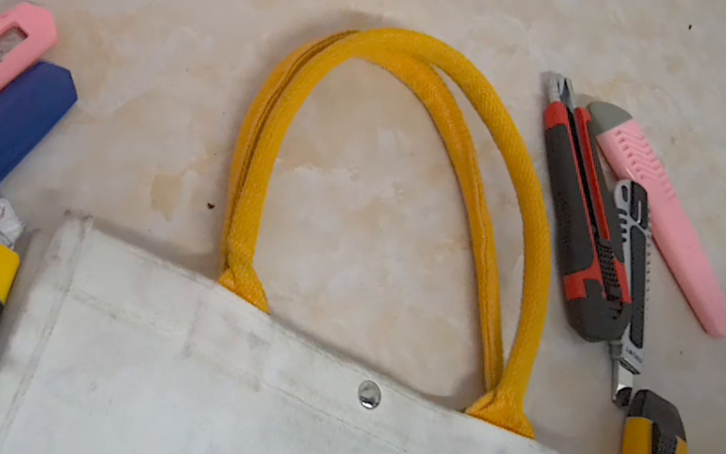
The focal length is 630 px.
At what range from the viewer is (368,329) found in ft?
1.045

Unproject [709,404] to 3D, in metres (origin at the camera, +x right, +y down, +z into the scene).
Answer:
(0.202, 0.100, 0.450)

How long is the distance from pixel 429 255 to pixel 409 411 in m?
0.087

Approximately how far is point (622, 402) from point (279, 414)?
22.1 centimetres

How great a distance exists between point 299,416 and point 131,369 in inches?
2.89

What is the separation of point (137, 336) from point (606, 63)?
395mm

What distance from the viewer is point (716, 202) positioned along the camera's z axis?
520mm

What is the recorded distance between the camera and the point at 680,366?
17.54 inches

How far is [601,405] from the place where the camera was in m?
0.396

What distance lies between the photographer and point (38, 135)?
24.0cm

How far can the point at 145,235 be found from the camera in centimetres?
26.5

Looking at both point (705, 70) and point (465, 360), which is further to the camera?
point (705, 70)

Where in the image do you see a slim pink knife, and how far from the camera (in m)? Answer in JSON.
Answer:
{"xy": [667, 222], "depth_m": 0.457}

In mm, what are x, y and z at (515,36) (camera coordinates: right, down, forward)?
(94, -120, 450)

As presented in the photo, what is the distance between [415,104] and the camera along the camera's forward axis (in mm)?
380

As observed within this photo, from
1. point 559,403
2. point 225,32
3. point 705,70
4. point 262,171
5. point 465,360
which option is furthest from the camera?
point 705,70

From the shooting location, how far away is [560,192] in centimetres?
41.2

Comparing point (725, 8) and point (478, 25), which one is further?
point (725, 8)
